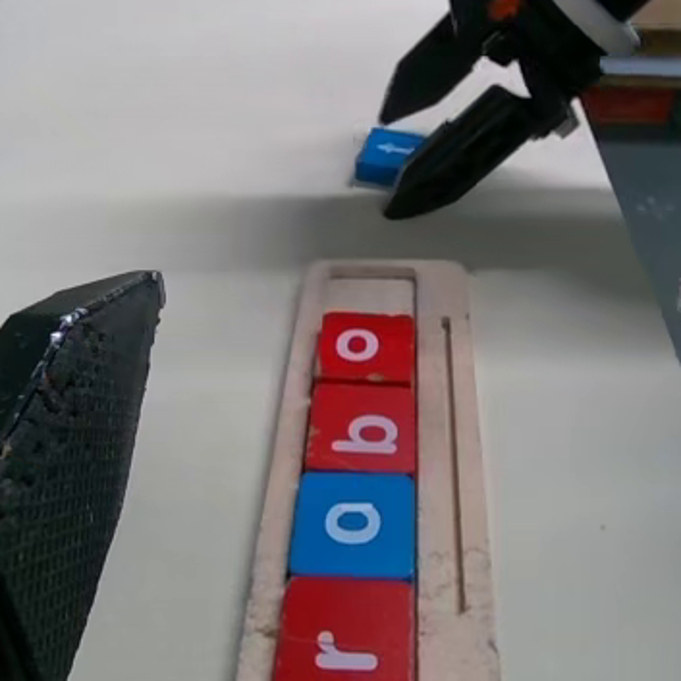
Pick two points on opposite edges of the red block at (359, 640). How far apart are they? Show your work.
Actual size ≈ 3.1 cm
Edge pixels: (278, 640), (413, 640)
Apparent size = 413 - 278 = 135 px
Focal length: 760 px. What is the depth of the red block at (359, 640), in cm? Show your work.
Distance = focal length × actual size / apparent size = 760 × 3.1 / 135 = 17.5 cm
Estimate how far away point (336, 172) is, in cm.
35.8
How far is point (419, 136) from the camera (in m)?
0.36
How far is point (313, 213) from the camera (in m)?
0.33
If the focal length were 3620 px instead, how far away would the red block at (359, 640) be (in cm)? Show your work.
Distance = focal length × actual size / apparent size = 3620 × 3.1 / 135 = 83.1 cm
